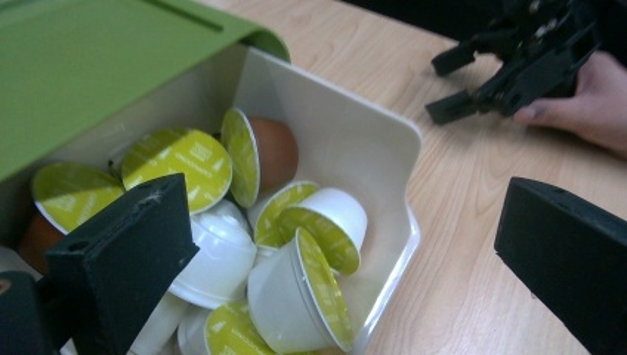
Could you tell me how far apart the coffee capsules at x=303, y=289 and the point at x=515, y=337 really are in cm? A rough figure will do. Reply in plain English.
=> Approximately 16 cm.
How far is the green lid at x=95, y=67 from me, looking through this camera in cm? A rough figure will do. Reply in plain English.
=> 13 cm or so.
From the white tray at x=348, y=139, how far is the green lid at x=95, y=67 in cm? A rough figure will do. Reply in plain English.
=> Around 12 cm.
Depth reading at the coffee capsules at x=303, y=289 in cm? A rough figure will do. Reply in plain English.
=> That's 11 cm.
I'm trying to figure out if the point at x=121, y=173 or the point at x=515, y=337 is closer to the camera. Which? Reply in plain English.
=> The point at x=121, y=173, by the look of it.
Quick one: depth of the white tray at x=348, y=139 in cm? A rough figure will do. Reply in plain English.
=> 17 cm from the camera.
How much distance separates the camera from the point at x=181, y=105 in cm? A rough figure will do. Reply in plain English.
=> 18 cm or so.
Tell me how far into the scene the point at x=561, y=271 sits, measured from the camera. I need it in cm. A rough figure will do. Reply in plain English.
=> Somewhere near 7 cm.
